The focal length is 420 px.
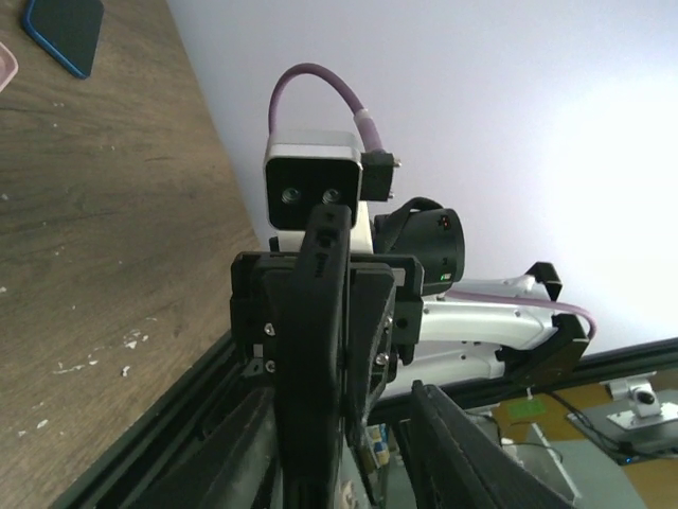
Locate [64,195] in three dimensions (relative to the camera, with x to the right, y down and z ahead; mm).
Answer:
(-263, -59, 386)

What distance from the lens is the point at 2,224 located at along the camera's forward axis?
323 millimetres

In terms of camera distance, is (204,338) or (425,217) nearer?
(425,217)

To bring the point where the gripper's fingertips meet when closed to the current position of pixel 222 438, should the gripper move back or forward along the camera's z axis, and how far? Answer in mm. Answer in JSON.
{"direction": "back", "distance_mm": 29}

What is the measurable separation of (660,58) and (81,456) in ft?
2.946

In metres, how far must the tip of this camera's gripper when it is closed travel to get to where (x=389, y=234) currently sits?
0.205

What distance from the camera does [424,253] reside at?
29.2cm

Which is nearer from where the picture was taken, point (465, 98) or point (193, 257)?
point (193, 257)

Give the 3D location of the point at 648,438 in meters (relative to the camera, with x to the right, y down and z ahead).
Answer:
(0.480, 0.283, 0.645)

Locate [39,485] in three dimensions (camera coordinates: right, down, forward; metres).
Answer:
(-0.219, 0.163, 0.296)

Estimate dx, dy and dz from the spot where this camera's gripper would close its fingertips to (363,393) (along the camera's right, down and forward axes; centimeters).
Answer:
(0.7, 1.5, 5.7)

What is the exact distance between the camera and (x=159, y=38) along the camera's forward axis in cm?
63.3

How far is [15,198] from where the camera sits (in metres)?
0.340

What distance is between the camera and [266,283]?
0.633 ft

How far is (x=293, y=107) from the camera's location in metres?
0.758

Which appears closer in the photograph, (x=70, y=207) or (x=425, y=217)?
(x=425, y=217)

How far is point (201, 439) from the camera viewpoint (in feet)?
1.536

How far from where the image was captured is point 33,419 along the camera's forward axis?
0.996ft

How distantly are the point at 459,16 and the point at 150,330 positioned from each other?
2.173ft

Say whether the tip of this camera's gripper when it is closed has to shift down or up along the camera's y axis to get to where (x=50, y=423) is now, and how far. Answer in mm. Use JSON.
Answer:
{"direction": "down", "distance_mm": 92}

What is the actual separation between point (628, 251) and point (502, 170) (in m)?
0.262

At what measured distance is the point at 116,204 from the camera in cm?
44.8

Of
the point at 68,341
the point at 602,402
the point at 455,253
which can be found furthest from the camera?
the point at 602,402

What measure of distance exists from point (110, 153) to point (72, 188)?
0.266 ft

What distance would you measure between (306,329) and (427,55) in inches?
28.74

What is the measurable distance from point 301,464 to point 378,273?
122mm

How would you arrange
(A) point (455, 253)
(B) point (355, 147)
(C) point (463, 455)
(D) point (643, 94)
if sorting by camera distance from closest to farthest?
(C) point (463, 455)
(B) point (355, 147)
(A) point (455, 253)
(D) point (643, 94)
